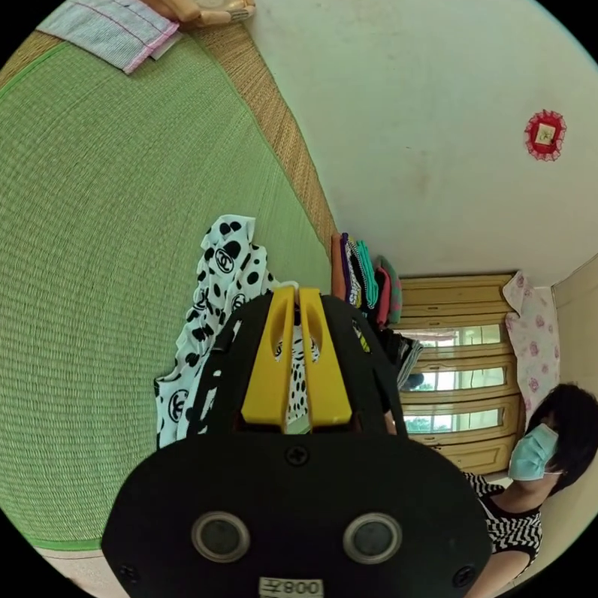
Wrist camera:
(1) I'd like to know how much farther the spot at (x=354, y=240) is than the spot at (x=163, y=184) from where the camera is. [m]
Solution: 1.42 m.
(2) I'd like to know how much farther the spot at (x=451, y=332) is than the spot at (x=407, y=213) from where the camera is. [m]
Solution: 0.83 m.
(3) I'd like to know how much farther the spot at (x=461, y=301) is than the spot at (x=176, y=350) from where the camera is. [m]
Solution: 2.10 m.
(4) What's the range from the camera to the spot at (x=107, y=260) (m)?
Solution: 0.25 m.
(5) Can you measure the spot at (x=451, y=332) to the spot at (x=107, y=260) (m)?
Solution: 3.34 m.
